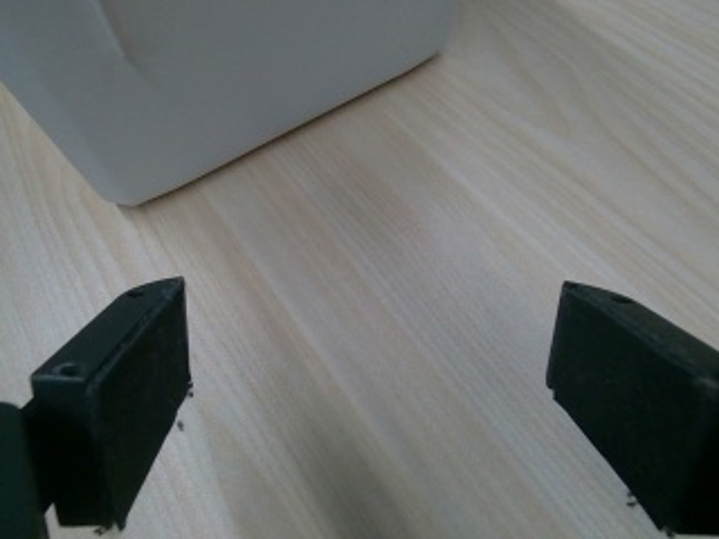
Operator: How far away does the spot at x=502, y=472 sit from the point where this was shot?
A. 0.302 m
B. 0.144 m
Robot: B
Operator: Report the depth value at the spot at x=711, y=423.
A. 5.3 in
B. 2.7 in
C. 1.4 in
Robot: B
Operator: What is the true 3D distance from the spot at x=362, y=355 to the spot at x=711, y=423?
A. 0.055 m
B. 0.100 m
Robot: B
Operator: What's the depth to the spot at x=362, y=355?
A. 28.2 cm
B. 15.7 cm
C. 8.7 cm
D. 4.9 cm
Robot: B
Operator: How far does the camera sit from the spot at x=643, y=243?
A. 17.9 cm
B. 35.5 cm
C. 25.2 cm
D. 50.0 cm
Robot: A
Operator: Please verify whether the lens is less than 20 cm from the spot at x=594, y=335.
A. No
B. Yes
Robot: B
